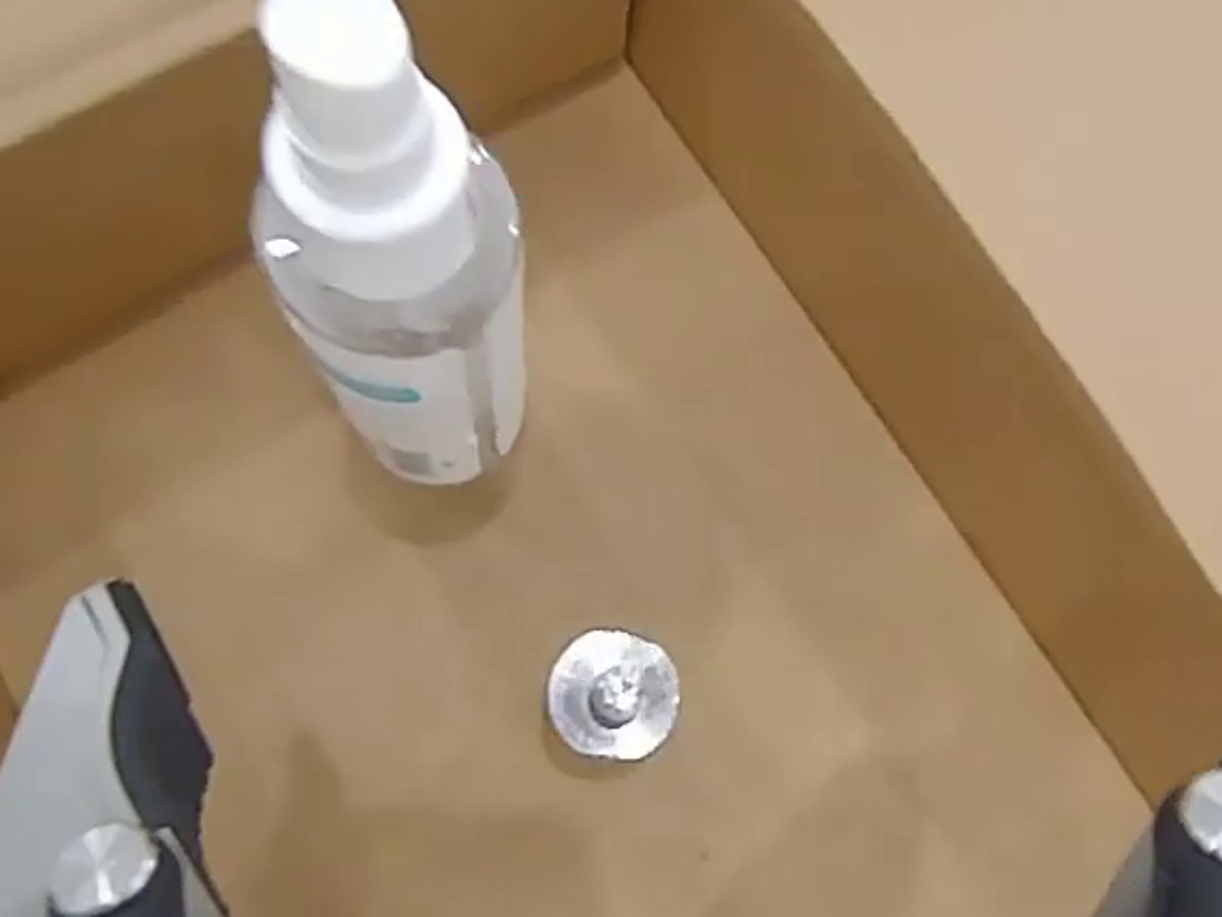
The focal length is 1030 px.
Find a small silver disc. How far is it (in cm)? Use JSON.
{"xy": [614, 700], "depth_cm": 23.3}
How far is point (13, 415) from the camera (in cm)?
23.0
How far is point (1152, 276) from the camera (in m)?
0.22
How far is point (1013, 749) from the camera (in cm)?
24.8
